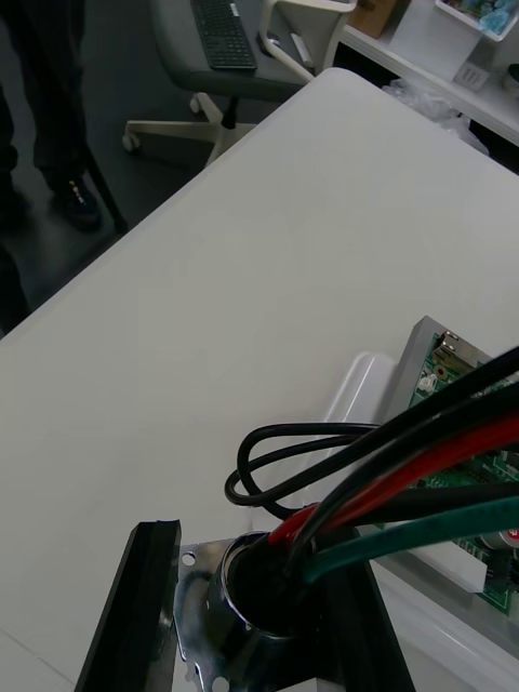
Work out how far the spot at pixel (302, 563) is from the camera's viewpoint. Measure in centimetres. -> Maybe 8.0 centimetres.
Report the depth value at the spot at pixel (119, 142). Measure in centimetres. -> Roughly 161.1 centimetres.
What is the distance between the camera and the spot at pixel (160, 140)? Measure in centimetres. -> Depth: 167.6 centimetres.
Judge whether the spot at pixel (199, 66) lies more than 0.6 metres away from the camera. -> yep
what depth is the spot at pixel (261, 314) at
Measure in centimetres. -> 43.1 centimetres from the camera.
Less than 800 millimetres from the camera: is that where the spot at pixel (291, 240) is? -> yep
